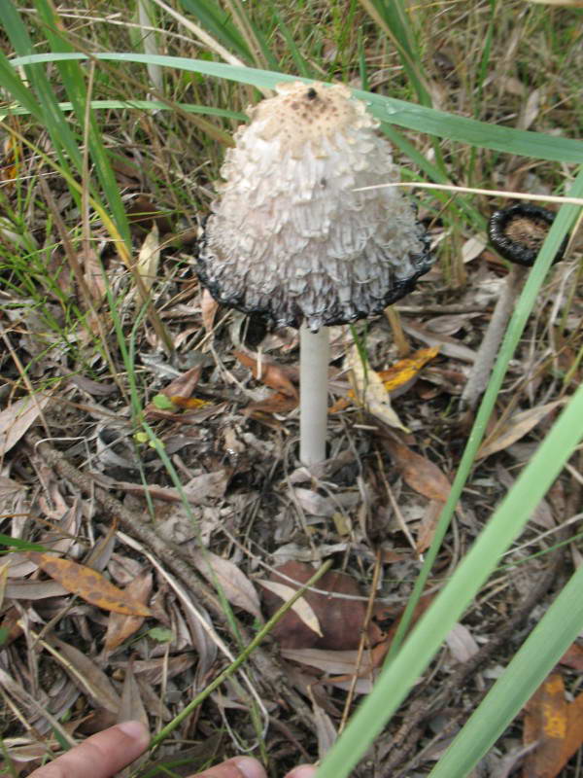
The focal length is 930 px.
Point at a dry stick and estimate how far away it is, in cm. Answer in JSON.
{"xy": [177, 567], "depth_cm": 45.7}
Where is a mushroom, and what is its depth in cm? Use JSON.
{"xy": [311, 228], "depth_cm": 33.9}
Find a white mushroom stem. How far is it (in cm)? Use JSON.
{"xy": [313, 393], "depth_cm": 44.3}
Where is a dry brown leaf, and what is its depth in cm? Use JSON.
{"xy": [88, 584], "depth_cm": 45.7}
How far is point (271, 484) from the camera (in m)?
0.500
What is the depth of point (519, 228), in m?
0.417
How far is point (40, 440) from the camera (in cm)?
49.4
